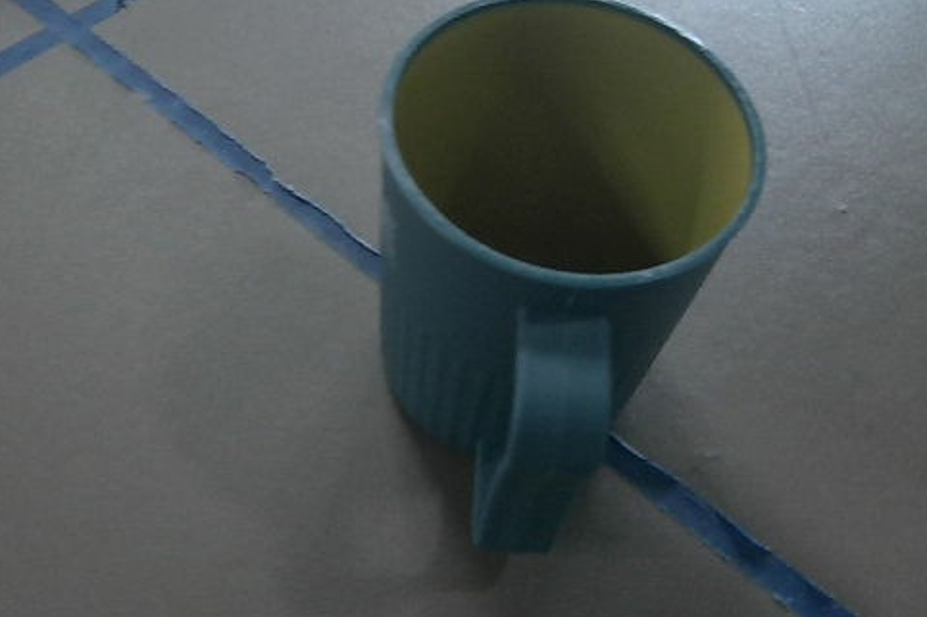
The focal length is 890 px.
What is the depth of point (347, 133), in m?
0.307
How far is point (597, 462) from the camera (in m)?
0.169
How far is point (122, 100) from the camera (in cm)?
30.3
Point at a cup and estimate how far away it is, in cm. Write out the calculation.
Position in the image: (574, 148)
Endpoints: (408, 413), (647, 14)
Size in the image = sqrt((647 - 408)^2 + (413 - 14)^2) = 465 px
Actual size ≈ 12.0 cm
Depth = focal length * actual size / size in the image = 890 * 12.0 / 465 = 23.0 cm
